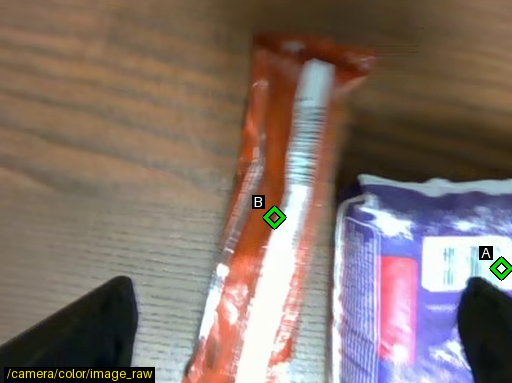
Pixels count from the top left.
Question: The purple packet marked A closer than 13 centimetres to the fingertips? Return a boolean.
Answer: true

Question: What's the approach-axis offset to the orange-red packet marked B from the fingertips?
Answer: Still 7.1 centimetres.

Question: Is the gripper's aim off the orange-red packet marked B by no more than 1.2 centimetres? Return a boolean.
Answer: false

